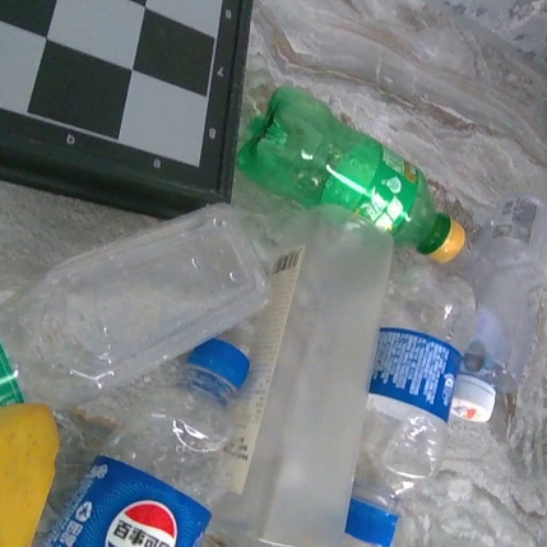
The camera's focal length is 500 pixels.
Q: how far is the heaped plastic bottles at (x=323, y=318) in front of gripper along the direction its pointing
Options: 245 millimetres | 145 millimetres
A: 145 millimetres
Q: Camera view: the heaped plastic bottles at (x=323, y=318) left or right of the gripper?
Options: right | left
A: right
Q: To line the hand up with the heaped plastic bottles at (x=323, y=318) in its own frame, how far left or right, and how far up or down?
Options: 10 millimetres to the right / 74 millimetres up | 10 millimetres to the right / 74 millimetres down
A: 10 millimetres to the right / 74 millimetres down
